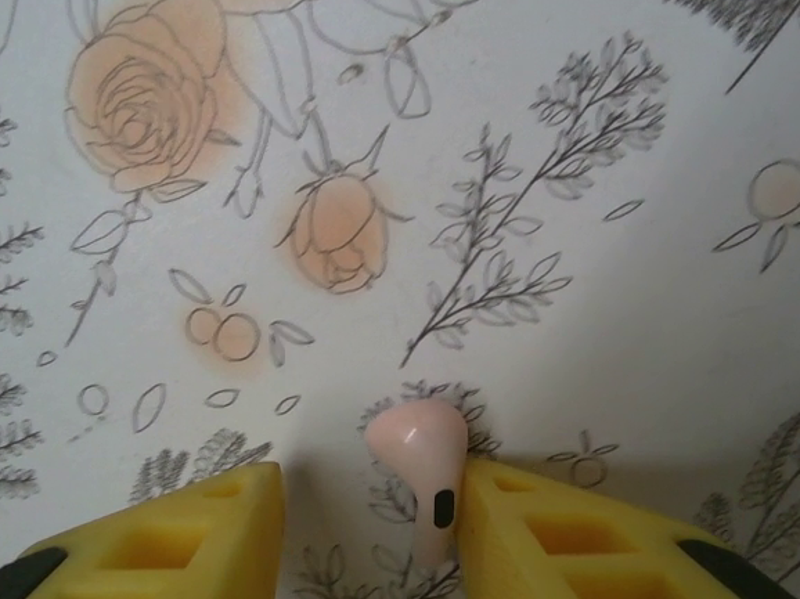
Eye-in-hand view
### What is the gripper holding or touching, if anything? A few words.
Apparently touching a pink earbud

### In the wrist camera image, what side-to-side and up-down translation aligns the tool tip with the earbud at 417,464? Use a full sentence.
In the plane perpendicular to the gripper's axis, the tool must move to align with the earbud at 417,464 by 0.3 in right and 0.3 in up.

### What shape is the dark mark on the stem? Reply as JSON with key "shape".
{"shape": "oval"}

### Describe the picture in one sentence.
A yellow gripper reaches over a white surface printed with line-drawn flowers and leafy sprigs, with a pale pink earbud between its open jaws, close to the right one.

